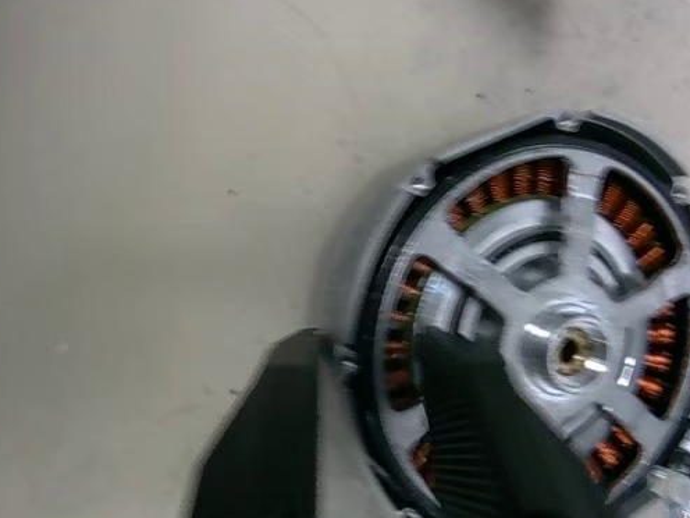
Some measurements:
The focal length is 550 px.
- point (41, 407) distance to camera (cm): 10.3
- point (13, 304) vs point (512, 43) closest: point (13, 304)
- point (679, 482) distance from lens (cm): 12.8
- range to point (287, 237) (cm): 11.8
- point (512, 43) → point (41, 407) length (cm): 13.4
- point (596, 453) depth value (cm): 11.8
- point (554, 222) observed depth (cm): 10.9
